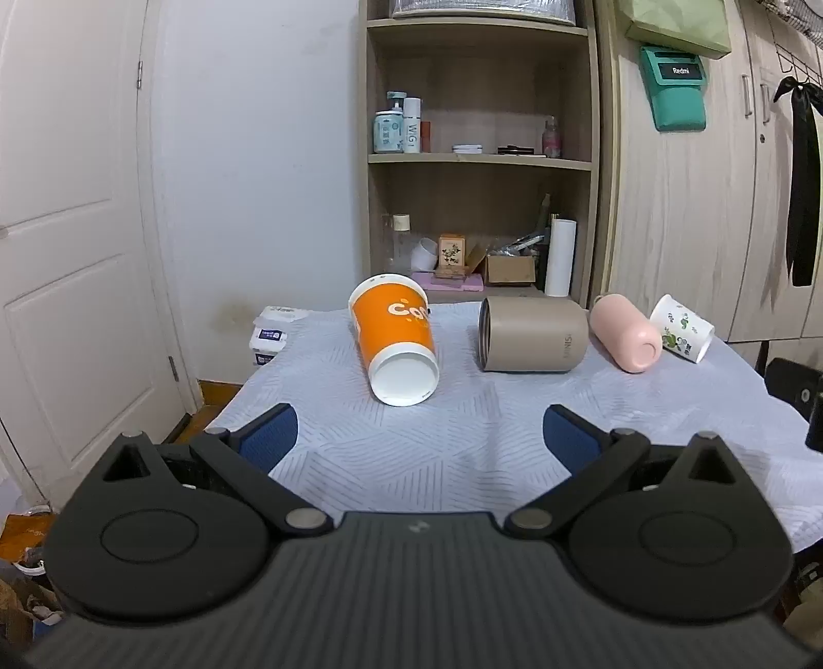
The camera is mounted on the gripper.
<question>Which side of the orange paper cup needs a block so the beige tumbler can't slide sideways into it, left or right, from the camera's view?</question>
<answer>right</answer>
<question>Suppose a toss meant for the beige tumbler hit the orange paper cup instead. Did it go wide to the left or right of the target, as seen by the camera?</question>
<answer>left</answer>
